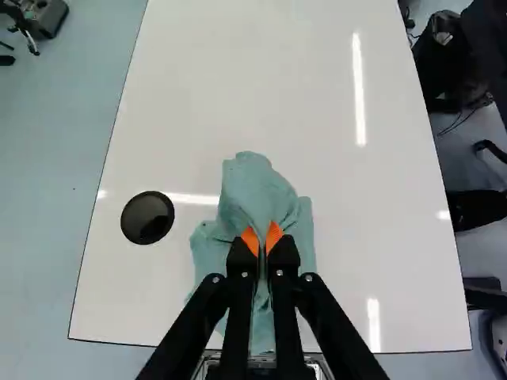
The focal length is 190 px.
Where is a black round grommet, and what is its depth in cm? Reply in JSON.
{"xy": [146, 221], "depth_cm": 30.5}
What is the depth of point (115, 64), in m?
1.286
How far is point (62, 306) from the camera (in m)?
0.950
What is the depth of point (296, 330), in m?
0.093
